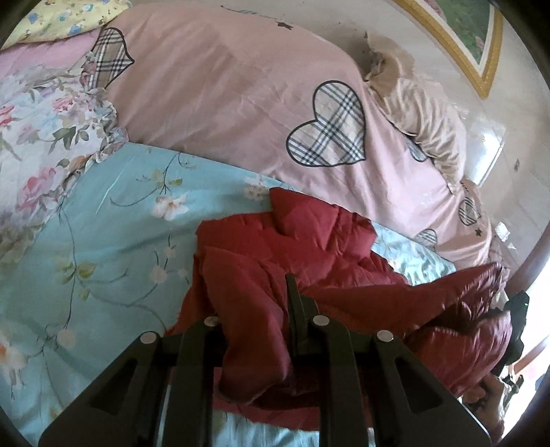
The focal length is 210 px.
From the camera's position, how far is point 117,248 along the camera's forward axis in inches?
10.54

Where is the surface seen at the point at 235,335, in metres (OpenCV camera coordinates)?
(-0.012, 0.045, 0.079)

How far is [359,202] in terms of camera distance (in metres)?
0.54

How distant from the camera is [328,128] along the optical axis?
0.40 meters

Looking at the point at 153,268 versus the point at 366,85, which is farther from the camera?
the point at 366,85

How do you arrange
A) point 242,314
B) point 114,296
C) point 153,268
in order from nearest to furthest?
point 242,314 → point 114,296 → point 153,268

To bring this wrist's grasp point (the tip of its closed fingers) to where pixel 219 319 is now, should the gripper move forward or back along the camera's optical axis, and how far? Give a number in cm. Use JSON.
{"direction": "back", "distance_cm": 4.1}

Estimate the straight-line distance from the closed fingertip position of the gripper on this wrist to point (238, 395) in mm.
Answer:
75

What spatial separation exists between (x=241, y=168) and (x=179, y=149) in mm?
149

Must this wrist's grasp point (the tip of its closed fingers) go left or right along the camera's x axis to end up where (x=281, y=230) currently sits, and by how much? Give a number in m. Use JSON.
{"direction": "right", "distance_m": 0.028}

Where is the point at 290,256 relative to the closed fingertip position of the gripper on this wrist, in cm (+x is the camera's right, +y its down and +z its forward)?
(3.6, 0.9, 16.6)

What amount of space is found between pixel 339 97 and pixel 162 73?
0.36 metres

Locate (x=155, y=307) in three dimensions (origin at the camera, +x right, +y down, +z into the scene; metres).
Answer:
(-0.149, 0.110, 0.244)

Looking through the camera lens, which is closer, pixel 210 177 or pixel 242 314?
pixel 242 314

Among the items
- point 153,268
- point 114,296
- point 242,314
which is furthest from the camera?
point 153,268

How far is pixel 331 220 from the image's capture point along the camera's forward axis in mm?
405

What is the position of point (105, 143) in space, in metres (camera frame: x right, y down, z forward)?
(-0.361, -0.185, 0.353)

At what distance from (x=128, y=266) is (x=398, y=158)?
63.2 centimetres

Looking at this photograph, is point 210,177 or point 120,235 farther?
point 210,177

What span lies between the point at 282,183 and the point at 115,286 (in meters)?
0.40

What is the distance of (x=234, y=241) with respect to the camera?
0.31m

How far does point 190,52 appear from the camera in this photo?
0.29 meters

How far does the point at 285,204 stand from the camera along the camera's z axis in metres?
0.39

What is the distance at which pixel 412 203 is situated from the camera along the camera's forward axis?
0.55 m

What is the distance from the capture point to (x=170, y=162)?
402 mm

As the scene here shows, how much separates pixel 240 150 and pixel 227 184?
0.08 m

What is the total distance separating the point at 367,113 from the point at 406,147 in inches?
6.88
